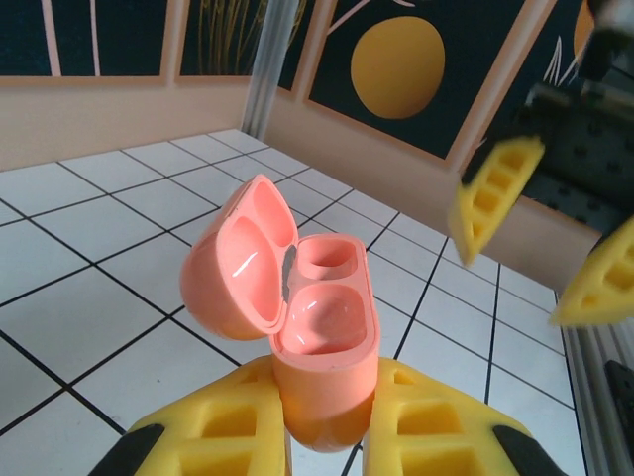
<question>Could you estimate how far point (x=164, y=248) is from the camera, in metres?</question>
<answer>0.442 m</answer>
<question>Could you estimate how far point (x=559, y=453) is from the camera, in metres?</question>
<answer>0.373 m</answer>
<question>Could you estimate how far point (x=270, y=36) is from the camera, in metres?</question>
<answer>0.783 m</answer>
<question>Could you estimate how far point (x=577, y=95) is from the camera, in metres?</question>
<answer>0.187 m</answer>
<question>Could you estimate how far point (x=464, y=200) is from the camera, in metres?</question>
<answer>0.188 m</answer>
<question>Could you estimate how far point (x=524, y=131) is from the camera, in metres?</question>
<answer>0.184 m</answer>
